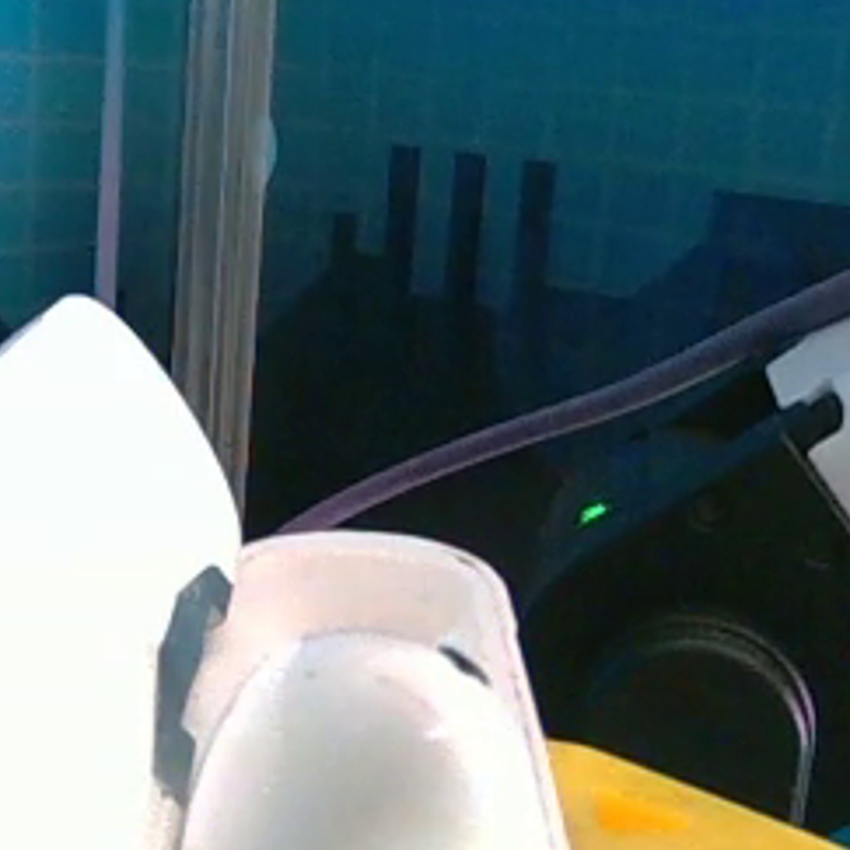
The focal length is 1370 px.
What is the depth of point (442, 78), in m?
0.765
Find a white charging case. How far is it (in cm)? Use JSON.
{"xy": [12, 655], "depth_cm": 6.6}
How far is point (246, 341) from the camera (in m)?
0.860
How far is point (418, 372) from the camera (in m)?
0.799
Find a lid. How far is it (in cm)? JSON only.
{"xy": [40, 543], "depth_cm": 7.2}
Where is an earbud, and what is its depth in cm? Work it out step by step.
Location: (362, 848)
Opposite edges: (183, 839), (540, 839)
Apparent span = 540 − 183 = 357 px
Real span ≈ 1.8 cm
Distance = focal length × real span / apparent span = 1370 × 1.8 / 357 = 6.9 cm
